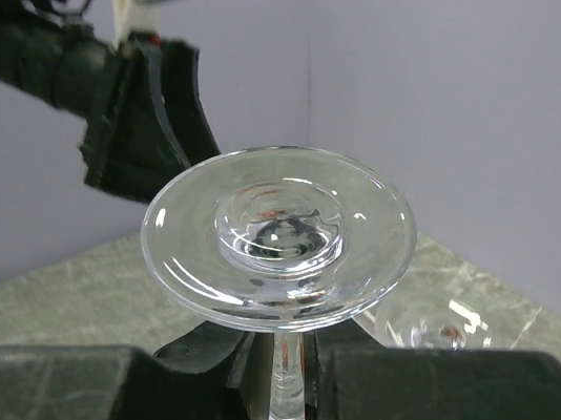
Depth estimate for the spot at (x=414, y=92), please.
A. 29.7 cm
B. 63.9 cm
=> B. 63.9 cm
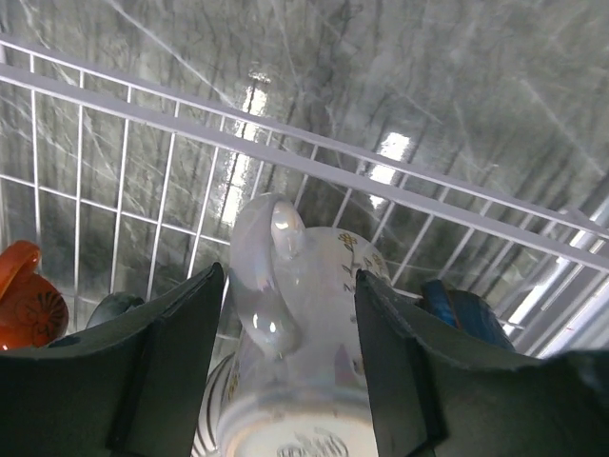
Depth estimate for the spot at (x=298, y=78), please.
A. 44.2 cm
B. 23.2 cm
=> B. 23.2 cm
